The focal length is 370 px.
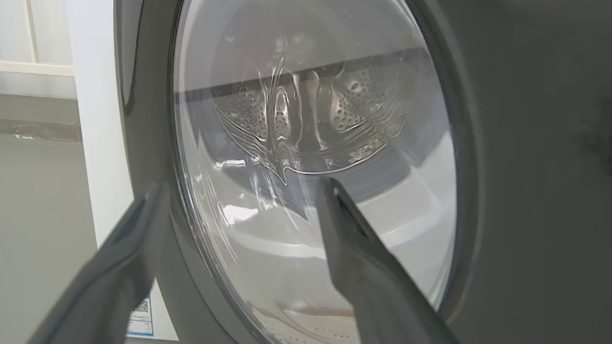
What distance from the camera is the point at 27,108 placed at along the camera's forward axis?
1.161 m

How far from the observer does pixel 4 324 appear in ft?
1.908

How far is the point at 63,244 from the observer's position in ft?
2.478

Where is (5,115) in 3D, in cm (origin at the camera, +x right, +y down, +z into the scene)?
(-101.0, -18.1, 110.6)

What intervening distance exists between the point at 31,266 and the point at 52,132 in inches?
24.59

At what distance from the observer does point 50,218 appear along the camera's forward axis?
0.811m

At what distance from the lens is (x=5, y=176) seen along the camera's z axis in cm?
92.2

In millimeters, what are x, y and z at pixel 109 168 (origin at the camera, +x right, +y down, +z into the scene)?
(-242, -2, 434)

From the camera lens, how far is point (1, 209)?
812 mm

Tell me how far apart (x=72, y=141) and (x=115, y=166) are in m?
0.873

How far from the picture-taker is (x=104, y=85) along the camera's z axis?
0.381m

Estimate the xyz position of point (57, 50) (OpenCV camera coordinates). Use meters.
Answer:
(-0.830, -0.403, 1.105)

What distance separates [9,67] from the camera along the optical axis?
1102 millimetres

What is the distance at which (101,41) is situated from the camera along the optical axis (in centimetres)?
35.7
